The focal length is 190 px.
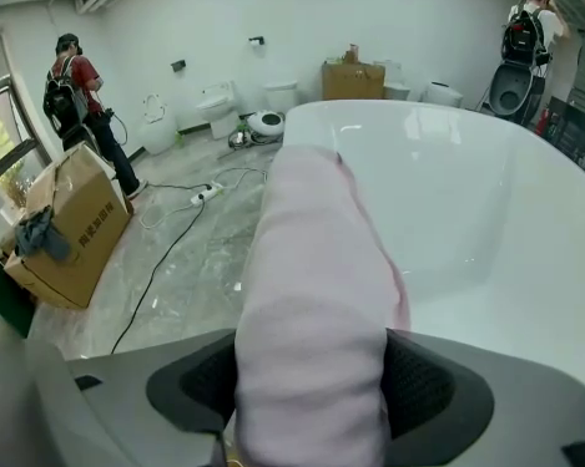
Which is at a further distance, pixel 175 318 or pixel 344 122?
pixel 175 318

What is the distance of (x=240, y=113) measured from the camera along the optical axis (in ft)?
8.26

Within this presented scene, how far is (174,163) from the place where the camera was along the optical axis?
1854 mm

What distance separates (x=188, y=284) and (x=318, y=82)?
2.80 meters

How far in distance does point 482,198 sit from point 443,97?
2.55 metres

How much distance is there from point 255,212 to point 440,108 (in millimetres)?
925

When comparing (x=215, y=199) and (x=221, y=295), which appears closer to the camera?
(x=221, y=295)

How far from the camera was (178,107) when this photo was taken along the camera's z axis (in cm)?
238.7

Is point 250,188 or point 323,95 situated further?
point 323,95

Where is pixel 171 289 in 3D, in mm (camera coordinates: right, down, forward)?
(-549, 247, 765)

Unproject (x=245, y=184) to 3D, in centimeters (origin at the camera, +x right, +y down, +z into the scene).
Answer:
(-32.7, -33.2, 126.6)

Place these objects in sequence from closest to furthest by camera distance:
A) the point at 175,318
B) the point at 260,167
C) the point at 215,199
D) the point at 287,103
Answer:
the point at 175,318 → the point at 215,199 → the point at 260,167 → the point at 287,103

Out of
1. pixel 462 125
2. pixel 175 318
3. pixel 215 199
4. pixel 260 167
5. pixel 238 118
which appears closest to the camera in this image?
pixel 462 125

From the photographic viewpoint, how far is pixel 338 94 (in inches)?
65.34

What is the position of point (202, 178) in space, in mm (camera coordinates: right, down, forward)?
(-732, -442, 1446)

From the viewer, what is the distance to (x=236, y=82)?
2190 mm

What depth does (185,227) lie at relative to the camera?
103.9 centimetres

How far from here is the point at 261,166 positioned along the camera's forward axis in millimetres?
1432

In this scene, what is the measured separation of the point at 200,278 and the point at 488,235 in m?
1.10

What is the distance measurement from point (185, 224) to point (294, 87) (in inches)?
71.10

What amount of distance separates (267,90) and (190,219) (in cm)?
166.0

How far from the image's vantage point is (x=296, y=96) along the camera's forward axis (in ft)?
6.15

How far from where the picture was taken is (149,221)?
45.36 inches
